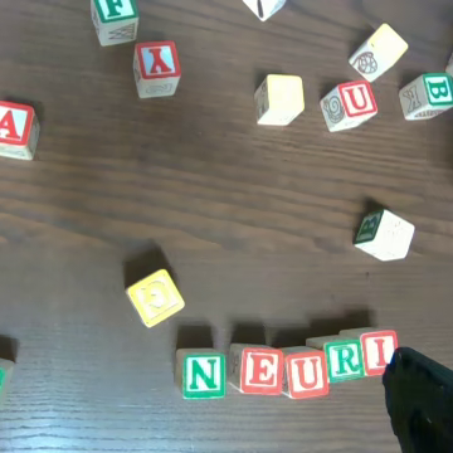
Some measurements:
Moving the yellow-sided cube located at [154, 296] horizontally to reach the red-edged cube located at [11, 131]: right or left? Left
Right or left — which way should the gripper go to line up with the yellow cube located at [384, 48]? Right
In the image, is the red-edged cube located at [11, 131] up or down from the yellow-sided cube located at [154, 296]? Up
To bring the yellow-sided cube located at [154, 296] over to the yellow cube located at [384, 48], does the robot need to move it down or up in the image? Up
